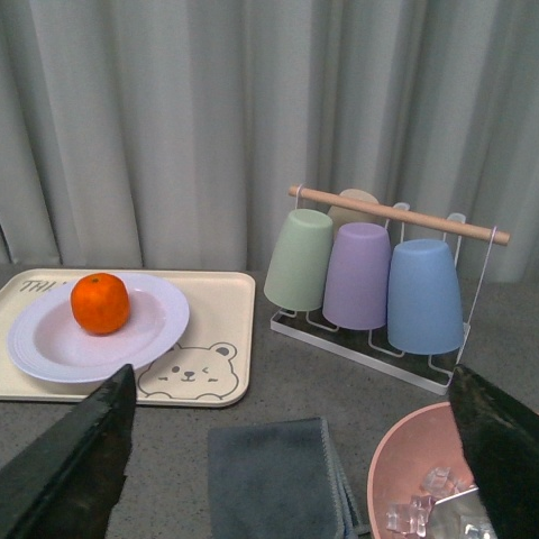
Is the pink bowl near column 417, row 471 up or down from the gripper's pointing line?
down
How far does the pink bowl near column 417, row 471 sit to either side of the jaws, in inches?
5.1 to the right
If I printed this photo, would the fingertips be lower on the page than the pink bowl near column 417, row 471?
no
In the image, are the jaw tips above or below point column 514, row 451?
above
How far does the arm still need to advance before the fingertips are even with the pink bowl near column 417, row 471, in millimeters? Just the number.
159
